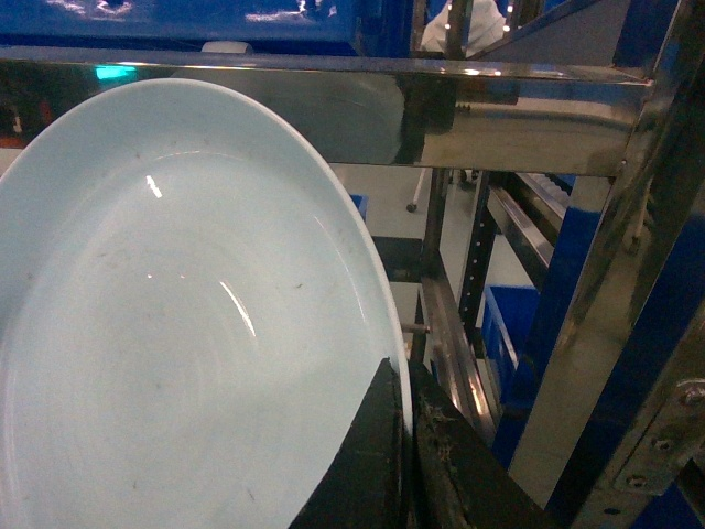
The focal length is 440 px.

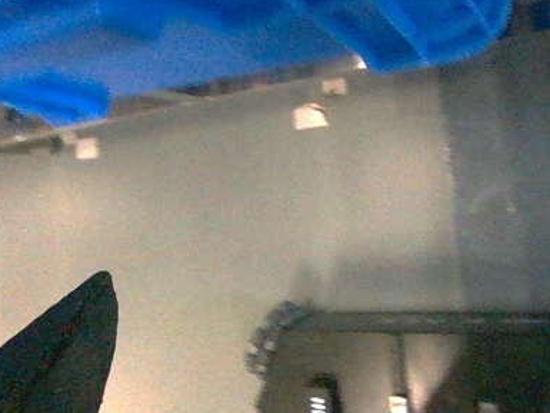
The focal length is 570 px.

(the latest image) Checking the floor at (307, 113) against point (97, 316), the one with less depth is point (97, 316).
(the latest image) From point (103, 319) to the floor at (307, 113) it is 958 millimetres.
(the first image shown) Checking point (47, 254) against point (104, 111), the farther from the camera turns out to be point (47, 254).
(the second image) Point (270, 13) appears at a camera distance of 227 millimetres.
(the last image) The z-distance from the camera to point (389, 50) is 266 millimetres.
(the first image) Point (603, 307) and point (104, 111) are 239 millimetres apart.
